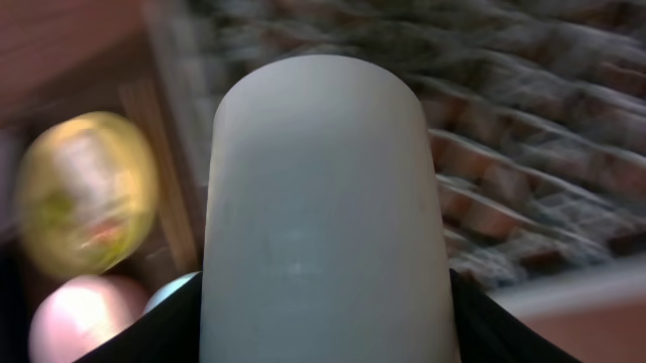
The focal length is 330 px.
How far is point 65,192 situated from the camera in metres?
0.397

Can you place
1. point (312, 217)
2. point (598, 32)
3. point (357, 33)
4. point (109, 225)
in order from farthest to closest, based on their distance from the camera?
point (109, 225), point (357, 33), point (598, 32), point (312, 217)

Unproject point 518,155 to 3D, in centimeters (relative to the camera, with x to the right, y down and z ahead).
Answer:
(16.0, -2.0, 26.2)

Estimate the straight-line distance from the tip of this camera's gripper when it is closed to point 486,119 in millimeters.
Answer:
237

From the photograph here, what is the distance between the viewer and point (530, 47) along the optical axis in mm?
251

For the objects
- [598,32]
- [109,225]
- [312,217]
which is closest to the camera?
[312,217]

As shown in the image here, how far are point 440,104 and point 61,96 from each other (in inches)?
17.41

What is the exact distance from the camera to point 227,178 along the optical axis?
0.266 ft

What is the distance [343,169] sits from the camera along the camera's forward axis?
7.4 cm

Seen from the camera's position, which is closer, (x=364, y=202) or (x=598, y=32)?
(x=364, y=202)

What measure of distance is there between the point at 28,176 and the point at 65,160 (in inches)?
2.65

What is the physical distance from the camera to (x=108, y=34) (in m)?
0.383

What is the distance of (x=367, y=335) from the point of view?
6.5 cm

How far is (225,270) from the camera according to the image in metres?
0.074

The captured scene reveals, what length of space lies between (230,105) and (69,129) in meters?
0.413

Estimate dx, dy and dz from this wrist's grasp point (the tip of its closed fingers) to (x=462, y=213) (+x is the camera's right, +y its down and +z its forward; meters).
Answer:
(0.121, -0.007, 0.181)

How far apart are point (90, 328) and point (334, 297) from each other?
1.429ft

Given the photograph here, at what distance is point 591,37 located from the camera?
9.35 inches

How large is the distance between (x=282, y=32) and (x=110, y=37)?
0.722ft

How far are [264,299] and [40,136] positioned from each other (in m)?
0.487

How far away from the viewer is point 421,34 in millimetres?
283

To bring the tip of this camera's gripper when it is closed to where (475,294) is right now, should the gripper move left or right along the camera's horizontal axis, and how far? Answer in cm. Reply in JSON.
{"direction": "right", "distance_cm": 3.7}

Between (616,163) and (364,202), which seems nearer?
(364,202)

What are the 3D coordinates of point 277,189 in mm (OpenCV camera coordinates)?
(-10, 2, 73)

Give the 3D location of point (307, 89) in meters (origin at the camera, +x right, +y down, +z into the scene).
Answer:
(-0.003, -0.022, 0.080)

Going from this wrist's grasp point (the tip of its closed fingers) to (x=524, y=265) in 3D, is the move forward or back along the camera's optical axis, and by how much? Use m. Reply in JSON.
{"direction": "forward", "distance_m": 0.169}

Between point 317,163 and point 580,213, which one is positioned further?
point 580,213
